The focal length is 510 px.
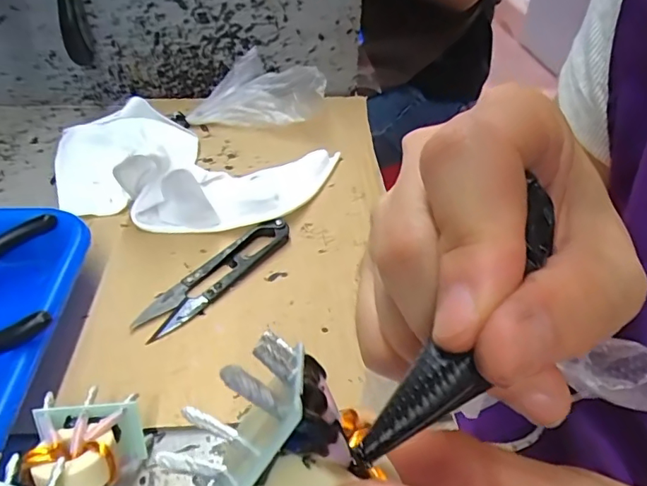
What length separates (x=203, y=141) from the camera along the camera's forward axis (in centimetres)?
38.7

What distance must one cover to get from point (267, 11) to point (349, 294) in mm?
248

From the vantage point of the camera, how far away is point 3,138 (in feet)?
1.293

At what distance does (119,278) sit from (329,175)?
15.6 centimetres

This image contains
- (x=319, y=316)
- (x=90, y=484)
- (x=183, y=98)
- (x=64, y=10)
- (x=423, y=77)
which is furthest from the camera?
(x=423, y=77)

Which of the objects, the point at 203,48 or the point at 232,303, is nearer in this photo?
the point at 232,303

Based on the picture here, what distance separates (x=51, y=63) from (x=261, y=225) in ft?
0.841

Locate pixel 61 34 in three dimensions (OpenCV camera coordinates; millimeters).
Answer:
(-204, -162, 398)

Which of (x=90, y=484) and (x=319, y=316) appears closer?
(x=90, y=484)

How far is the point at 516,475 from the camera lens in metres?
0.105

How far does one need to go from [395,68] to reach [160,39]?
42.2cm

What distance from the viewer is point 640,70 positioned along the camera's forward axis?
213 millimetres

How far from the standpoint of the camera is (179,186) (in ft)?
0.959

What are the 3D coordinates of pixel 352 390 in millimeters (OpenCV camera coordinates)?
(13, 67, 233)

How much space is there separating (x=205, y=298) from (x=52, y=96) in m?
0.285

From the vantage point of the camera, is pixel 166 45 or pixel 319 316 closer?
pixel 319 316

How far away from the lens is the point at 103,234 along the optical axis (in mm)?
313

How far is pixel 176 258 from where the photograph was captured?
297mm

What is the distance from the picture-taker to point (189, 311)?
10.36 inches

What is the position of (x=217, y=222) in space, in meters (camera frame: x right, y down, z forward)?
(-0.064, -0.013, 0.308)

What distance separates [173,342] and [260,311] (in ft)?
0.151

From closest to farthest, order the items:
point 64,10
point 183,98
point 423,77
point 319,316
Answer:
point 319,316
point 64,10
point 183,98
point 423,77

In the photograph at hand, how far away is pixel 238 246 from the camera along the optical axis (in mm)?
297
